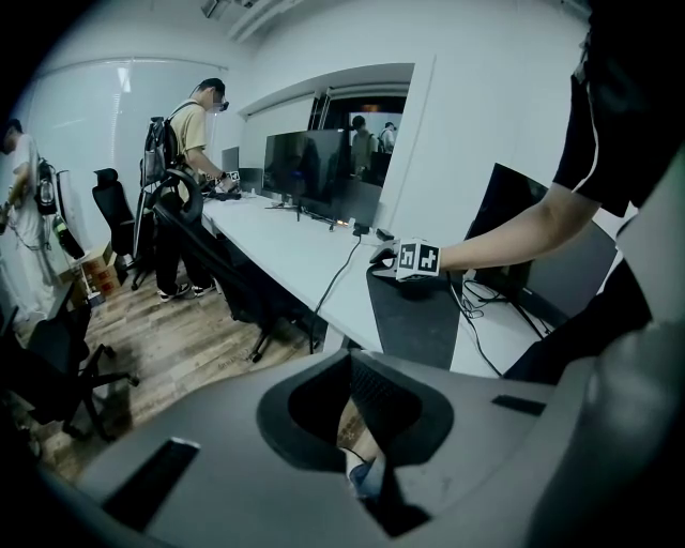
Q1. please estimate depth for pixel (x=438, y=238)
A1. ~28.8 inches.

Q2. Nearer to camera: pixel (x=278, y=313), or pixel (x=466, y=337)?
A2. Pixel (x=466, y=337).

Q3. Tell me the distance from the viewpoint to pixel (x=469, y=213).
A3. ~24.3 inches.

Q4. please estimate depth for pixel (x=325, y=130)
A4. ~23.5 inches.

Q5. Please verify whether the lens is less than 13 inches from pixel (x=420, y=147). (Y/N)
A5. N.

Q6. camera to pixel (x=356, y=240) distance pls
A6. ~27.9 inches.

